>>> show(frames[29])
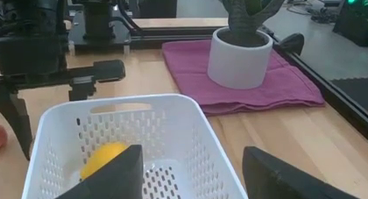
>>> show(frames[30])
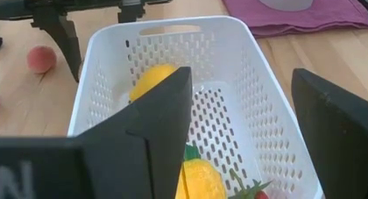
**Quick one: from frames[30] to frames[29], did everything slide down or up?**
down

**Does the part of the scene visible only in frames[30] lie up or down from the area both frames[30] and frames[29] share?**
down

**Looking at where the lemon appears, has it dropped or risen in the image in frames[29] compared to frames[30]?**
dropped

